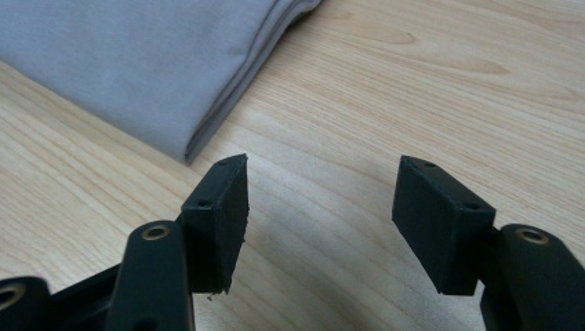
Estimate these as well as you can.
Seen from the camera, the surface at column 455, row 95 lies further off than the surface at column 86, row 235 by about 32 millimetres.
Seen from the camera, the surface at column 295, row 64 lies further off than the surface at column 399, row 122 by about 22 millimetres.
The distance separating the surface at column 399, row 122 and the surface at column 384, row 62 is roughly 42 millimetres.
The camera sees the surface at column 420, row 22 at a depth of 184 millimetres.
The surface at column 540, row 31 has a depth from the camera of 177 millimetres.
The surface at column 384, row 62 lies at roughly 167 millimetres from the camera.
